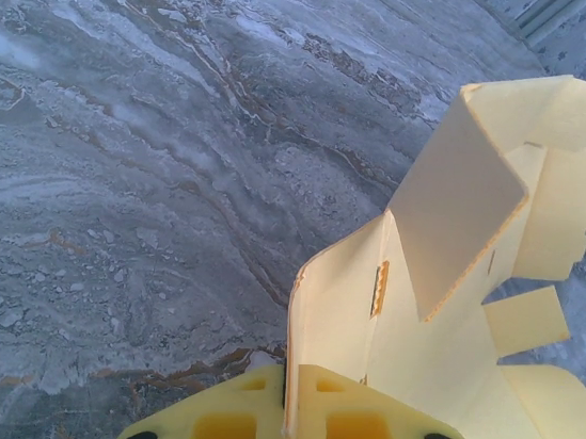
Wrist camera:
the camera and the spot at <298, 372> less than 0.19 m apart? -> yes
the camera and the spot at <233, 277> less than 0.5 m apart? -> yes
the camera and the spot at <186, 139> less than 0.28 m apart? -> yes
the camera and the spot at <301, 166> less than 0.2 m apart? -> no
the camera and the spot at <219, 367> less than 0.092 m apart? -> no
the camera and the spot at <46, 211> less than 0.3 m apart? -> yes
